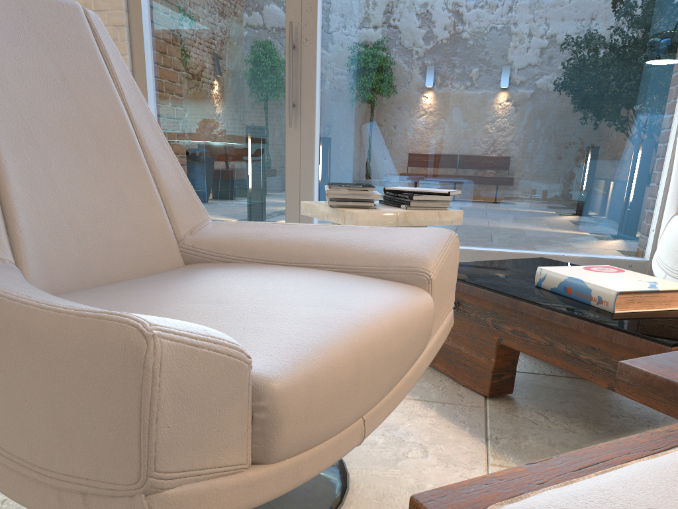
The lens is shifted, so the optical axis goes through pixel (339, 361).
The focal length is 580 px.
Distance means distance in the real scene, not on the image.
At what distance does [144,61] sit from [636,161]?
8.96 feet

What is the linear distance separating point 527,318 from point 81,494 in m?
1.26

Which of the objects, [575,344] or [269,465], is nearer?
[269,465]

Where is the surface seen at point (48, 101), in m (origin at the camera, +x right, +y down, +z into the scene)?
(-0.60, -0.54, 1.19)

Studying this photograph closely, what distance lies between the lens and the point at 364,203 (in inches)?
86.5

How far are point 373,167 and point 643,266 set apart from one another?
1542mm

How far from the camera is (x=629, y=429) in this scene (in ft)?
5.24

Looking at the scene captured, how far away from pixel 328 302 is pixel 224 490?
448 mm

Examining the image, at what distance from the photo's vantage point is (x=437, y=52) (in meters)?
2.99

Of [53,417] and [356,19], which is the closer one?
[53,417]

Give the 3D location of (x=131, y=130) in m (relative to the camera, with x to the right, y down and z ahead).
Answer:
(-0.48, -0.54, 1.35)

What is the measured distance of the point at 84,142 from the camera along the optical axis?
1.25m

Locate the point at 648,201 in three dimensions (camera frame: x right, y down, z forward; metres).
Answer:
(1.60, -0.83, 2.99)

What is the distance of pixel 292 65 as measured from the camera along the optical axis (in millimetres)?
3058

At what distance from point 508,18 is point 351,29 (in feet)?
2.61

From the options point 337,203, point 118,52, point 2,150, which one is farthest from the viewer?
point 337,203

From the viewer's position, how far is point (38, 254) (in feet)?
3.70

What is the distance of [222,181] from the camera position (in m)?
3.46

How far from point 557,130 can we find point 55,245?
2665mm

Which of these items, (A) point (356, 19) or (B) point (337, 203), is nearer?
(B) point (337, 203)

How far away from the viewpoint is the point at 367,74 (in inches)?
122

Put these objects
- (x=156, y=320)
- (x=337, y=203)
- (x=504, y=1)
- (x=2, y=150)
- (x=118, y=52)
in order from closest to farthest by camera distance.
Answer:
(x=156, y=320) → (x=2, y=150) → (x=118, y=52) → (x=337, y=203) → (x=504, y=1)

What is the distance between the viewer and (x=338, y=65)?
3.12 m
